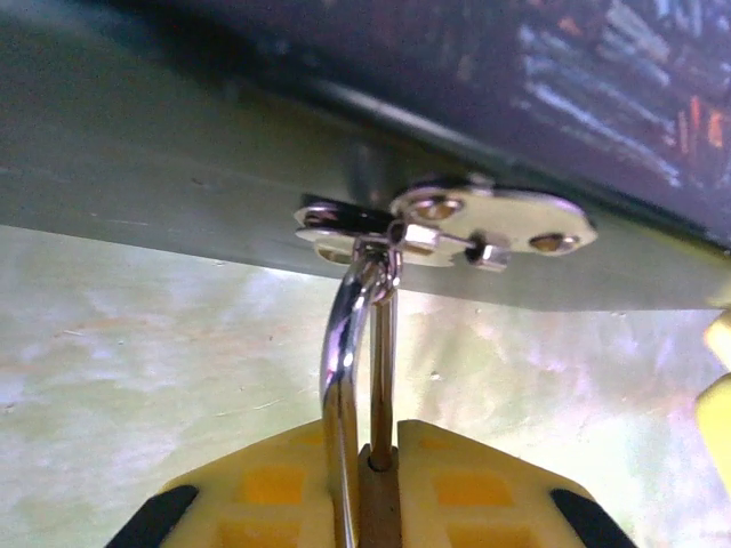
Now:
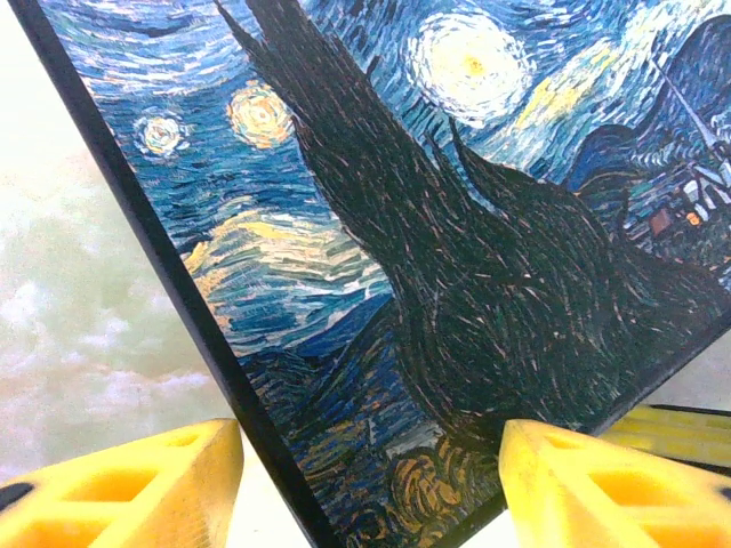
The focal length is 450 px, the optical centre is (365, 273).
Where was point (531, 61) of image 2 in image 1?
out of view
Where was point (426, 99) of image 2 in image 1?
out of view
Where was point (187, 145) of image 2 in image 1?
out of view
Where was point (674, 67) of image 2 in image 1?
out of view
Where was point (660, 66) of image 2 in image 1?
out of view
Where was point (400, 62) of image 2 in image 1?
out of view
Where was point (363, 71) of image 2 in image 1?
out of view
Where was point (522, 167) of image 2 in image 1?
out of view
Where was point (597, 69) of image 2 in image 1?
out of view
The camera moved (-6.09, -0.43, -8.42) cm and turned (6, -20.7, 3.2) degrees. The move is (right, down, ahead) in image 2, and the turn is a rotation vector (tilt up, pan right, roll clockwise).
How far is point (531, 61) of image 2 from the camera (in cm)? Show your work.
Match in image 1: out of view, so can't triangulate
Estimated depth ≈ 11.3 cm
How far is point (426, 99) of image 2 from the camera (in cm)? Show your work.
Match in image 1: out of view, so can't triangulate
Estimated depth ≈ 10.5 cm
